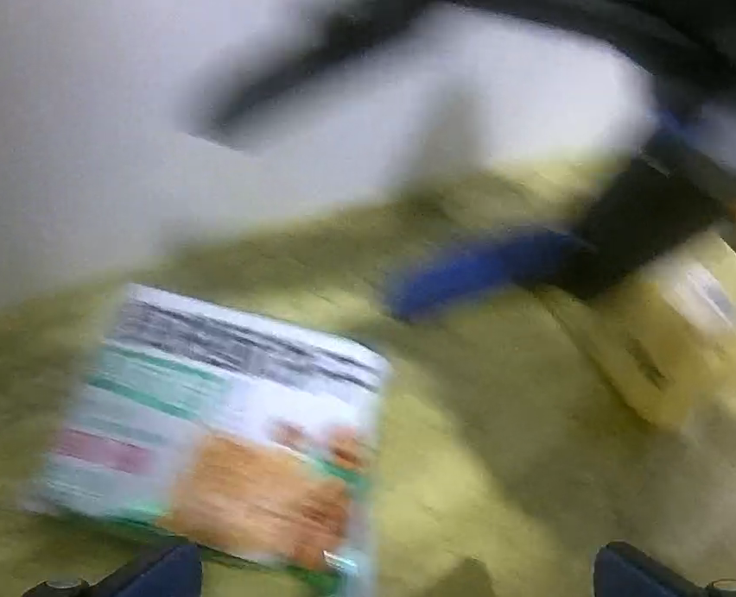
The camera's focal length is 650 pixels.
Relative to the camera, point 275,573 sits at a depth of 17 cm.
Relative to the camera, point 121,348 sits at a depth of 20 cm.
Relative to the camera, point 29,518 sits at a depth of 16 cm.
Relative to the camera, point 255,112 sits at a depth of 12 cm.
